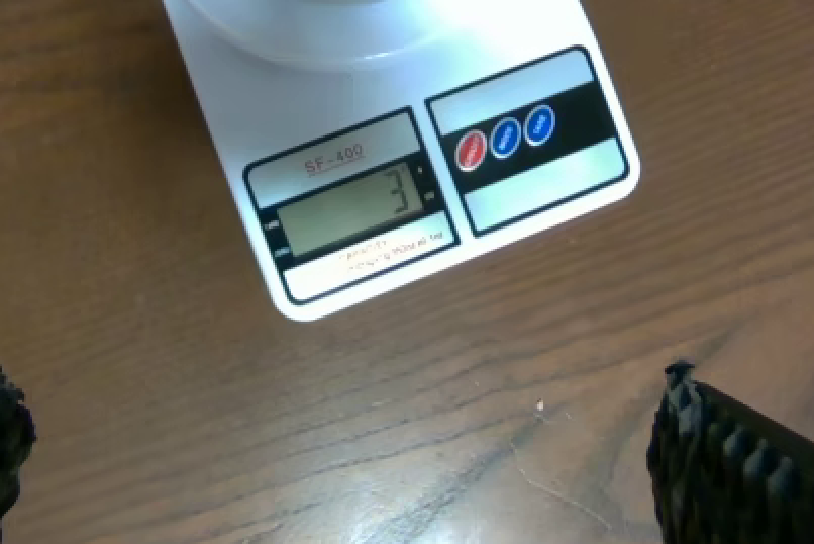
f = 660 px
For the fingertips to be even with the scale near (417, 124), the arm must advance 16.1 centimetres.
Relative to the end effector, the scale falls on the right.
